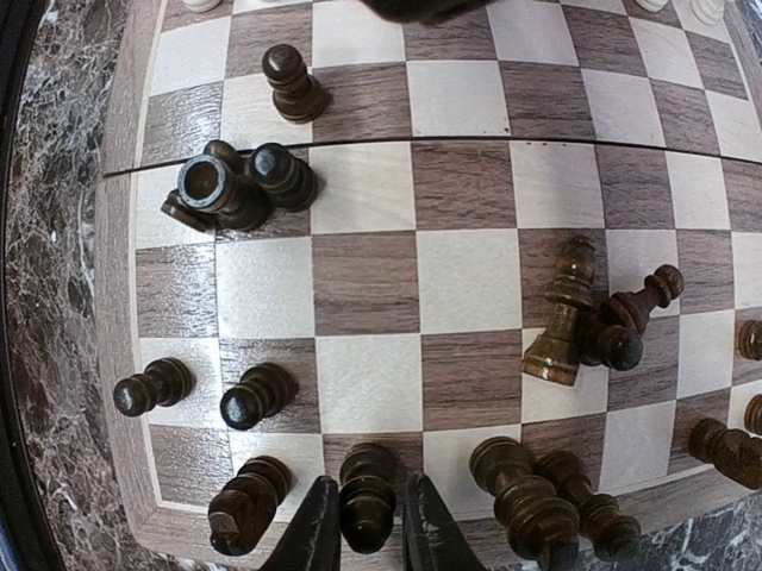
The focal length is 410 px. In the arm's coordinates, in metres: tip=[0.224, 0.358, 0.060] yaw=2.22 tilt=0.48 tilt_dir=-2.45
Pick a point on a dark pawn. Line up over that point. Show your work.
Dark pawn: at (164, 383)
Going straight down, the gripper lands at: (371, 493)
Offset right in the image ≈ -0.062 m
Offset up in the image ≈ 0.024 m
Image right, in the arm's axes = (cos(yaw), sin(yaw)) = (cos(2.22), sin(2.22)) = (-0.605, 0.797)
Image up, in the arm's axes = (-sin(yaw), cos(yaw)) = (-0.797, -0.605)
Move = offset right × image right + offset up × image up = -0.062 × (-0.605, 0.797) + 0.024 × (-0.797, -0.605) = (0.018, -0.064) m
Goal = tip + move = (0.224, 0.358) + (0.018, -0.064) = (0.242, 0.294) m
Length of the move = √(0.018² + (-0.064)²) = 0.066 m
Lined up before moving (within 0.02 m)? 0.066 ≥ 0.02, so no
